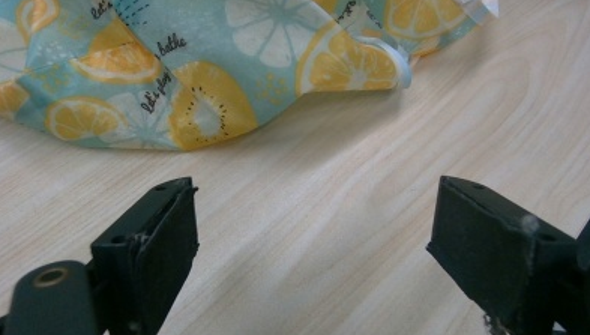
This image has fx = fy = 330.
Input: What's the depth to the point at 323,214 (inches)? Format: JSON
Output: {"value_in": 5.3}
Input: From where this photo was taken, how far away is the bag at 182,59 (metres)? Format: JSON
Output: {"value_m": 0.135}
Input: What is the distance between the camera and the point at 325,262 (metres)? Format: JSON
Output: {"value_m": 0.125}
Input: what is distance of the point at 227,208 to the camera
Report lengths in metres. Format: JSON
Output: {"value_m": 0.137}
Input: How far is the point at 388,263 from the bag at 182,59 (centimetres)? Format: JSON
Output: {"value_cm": 11.7}
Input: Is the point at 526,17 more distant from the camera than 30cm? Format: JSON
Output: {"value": false}
